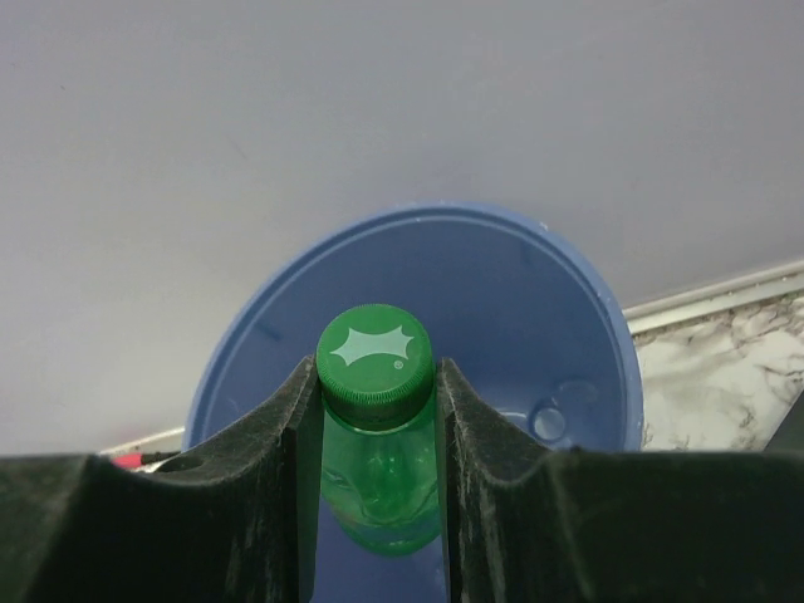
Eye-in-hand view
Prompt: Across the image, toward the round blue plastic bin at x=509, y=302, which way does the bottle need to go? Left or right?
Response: right

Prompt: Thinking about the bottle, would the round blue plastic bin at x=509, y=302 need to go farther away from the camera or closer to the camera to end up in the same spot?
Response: closer

